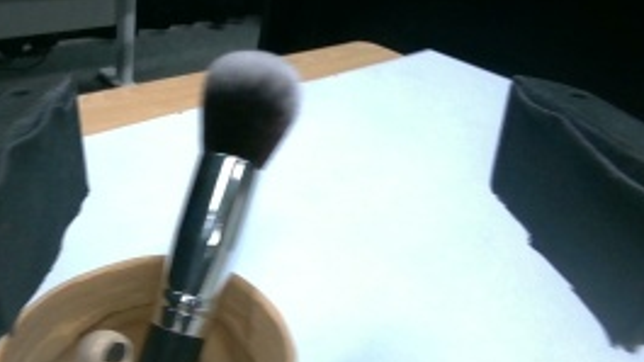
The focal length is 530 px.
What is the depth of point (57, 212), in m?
0.091
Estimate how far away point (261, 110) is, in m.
0.155
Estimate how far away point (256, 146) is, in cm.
15.5
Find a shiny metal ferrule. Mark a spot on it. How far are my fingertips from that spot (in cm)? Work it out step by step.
Where the fingertips would meet: at (299, 135), depth ~ 11.2 cm
Shiny metal ferrule: at (224, 173), depth ~ 15.2 cm
Ahead = object depth - fingertip depth = 15.2 - 11.2 = 4.0 cm
Right of the fingertips ~ -1.8 cm
Down from the fingertips ~ 1.2 cm
Total distance = sqrt(ahead**2 + right**2 + down**2) = sqrt(4.0**2 + (-1.8)**2 + 1.2**2) = 4.5 cm
